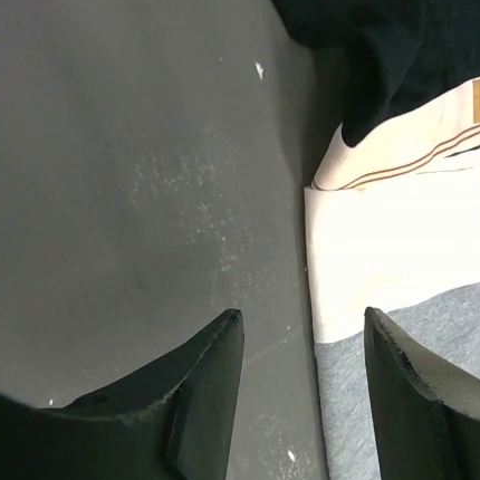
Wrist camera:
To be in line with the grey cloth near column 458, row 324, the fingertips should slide 0.103 metres to the right.
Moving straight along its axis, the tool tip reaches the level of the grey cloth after 0.074 metres.
